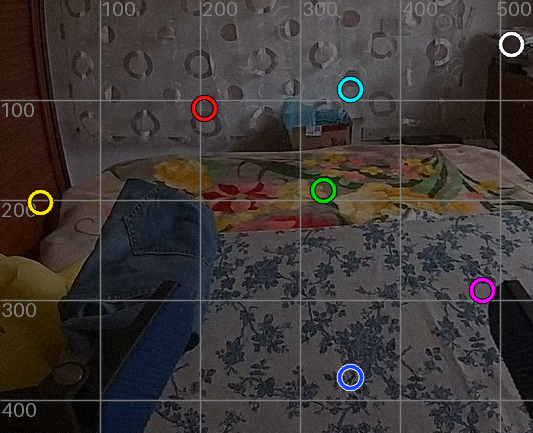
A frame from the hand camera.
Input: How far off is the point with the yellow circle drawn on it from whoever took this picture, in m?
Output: Looks like 1.10 meters.
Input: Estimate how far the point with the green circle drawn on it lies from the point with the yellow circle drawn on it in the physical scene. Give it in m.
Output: It's about 0.83 meters.
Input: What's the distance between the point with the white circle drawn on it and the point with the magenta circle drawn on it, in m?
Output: About 1.93 meters.
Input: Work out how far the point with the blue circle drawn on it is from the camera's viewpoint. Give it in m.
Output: Around 0.37 meters.
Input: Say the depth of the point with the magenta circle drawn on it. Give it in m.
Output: Close to 0.45 meters.
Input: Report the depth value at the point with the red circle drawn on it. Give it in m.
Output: Looks like 2.07 meters.
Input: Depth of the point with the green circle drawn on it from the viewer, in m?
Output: Estimated at 1.25 meters.
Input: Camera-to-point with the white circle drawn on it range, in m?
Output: Around 1.79 meters.
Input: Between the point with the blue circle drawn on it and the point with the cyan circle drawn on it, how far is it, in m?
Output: 1.90 meters or so.
